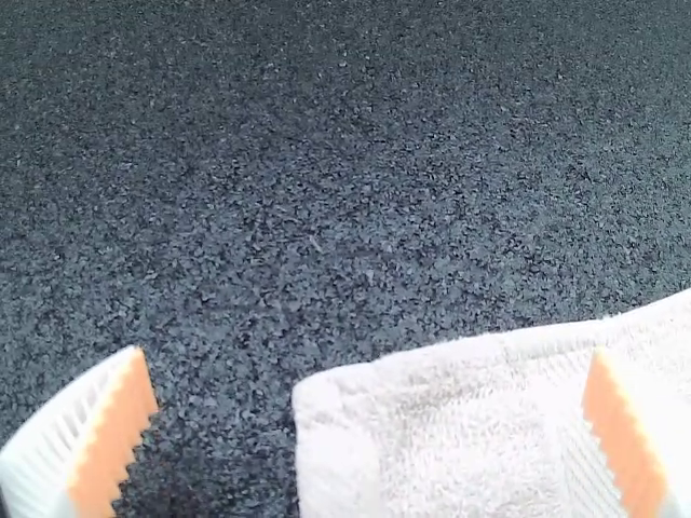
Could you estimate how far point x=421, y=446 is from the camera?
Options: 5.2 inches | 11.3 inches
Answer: 5.2 inches
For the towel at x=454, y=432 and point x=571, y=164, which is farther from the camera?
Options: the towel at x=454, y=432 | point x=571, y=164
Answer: point x=571, y=164
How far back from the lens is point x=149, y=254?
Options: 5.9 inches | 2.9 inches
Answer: 5.9 inches
